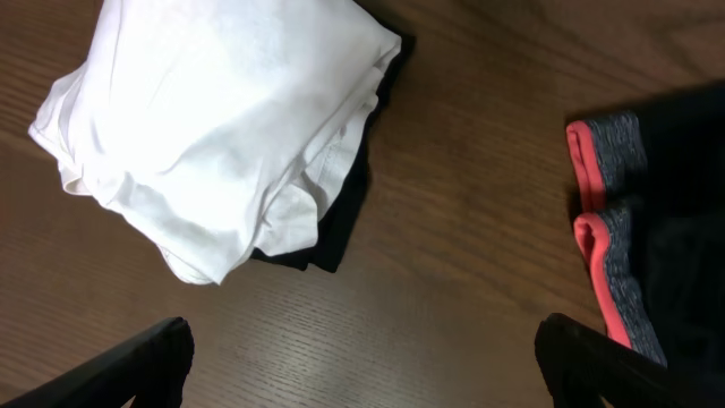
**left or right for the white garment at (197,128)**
left

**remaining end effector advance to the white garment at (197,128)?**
0.147 m

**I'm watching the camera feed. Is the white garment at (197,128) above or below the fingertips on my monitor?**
above

